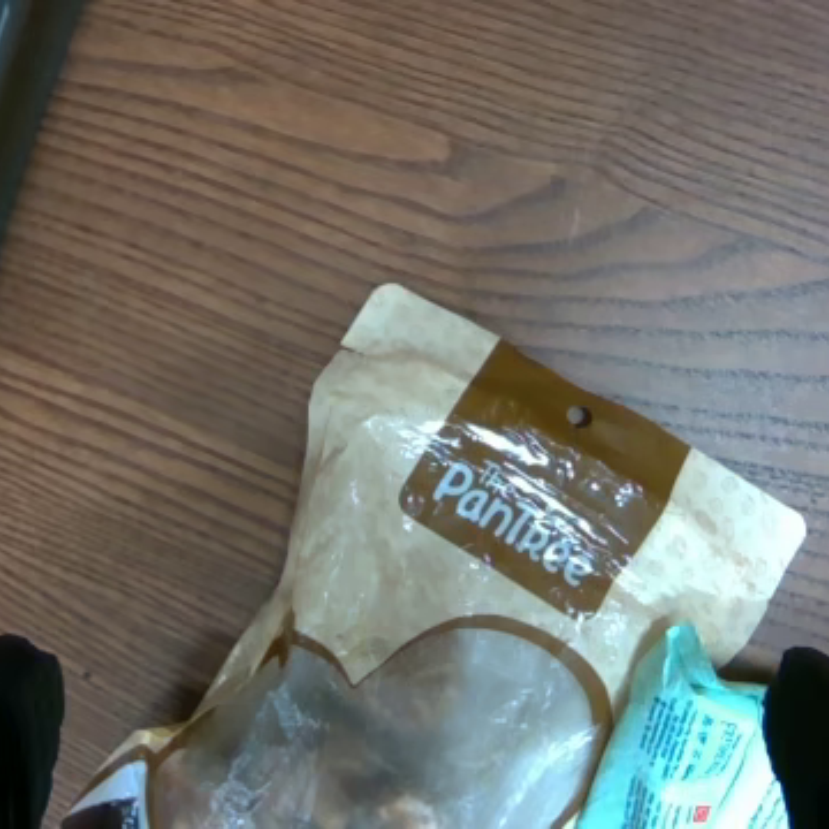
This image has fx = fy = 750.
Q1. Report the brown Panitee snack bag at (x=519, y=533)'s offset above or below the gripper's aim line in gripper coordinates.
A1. 2.3 inches down

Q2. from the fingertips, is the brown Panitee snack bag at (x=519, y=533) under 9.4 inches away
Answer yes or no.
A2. yes

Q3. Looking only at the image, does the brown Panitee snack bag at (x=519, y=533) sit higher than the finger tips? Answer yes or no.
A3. yes

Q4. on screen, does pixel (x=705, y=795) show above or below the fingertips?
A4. below

